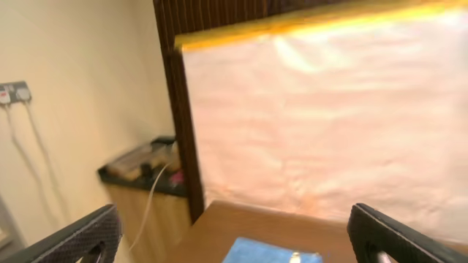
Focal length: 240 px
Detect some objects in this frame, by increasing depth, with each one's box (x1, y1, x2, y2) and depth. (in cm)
white paper sheet: [184, 11, 468, 243]; 78.0 cm
wall power socket: [0, 81, 31, 104]; 112.8 cm
white power cable: [5, 104, 58, 229]; 117.4 cm
wooden cabinet: [106, 185, 191, 263]; 132.3 cm
white power cable: [24, 101, 70, 223]; 133.0 cm

